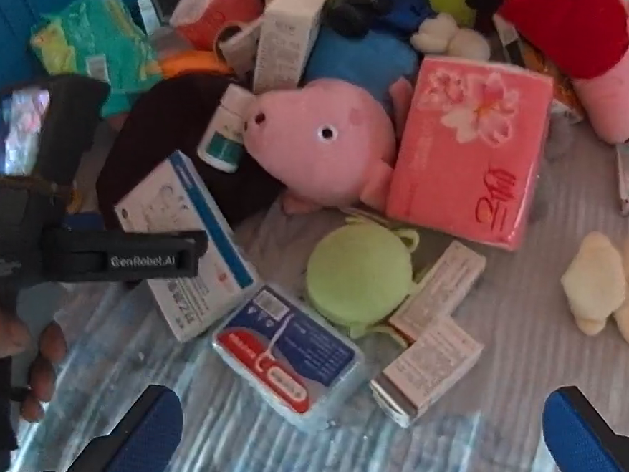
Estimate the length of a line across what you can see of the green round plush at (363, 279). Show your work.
Actual size ≈ 6.5 cm
Edges: (306, 272), (412, 285)
Size in pixels = √((412 − 306)² + (285 − 272)²) = 107 px
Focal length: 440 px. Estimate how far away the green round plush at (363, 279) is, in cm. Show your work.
Depth = focal length × actual size / size in pixels = 440 × 6.5 / 107 = 26.7 cm
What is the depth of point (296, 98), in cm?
28.3
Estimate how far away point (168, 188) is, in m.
0.298
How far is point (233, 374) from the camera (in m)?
0.278
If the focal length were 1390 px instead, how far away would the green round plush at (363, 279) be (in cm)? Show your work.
Depth = focal length × actual size / size in pixels = 1390 × 6.5 / 107 = 84.4 cm
